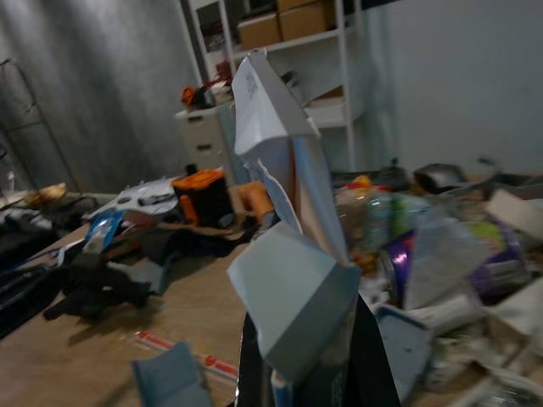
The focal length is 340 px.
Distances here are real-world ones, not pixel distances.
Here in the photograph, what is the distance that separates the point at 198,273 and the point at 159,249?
8.1 cm

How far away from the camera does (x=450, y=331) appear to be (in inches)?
11.85

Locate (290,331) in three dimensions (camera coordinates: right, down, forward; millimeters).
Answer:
(3, 23, 60)

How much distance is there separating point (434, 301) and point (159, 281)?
1.260 ft

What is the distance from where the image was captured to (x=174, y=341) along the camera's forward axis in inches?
15.78

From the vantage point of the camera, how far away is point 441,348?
297 millimetres

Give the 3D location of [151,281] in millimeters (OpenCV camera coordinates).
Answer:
(-181, 125, 520)

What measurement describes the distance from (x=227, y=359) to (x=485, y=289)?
267 mm

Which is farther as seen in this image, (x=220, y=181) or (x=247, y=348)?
(x=220, y=181)

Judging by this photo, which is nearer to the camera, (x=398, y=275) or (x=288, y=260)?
(x=288, y=260)

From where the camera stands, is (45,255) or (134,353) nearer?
(134,353)

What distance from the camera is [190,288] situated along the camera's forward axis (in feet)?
1.671

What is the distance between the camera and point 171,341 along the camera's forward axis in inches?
15.86

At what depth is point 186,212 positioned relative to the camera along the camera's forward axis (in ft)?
2.189

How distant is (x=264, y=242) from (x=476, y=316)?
1.007 ft

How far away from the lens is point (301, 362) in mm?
61

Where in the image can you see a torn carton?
(285, 245)

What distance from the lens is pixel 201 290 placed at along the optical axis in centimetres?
49.6
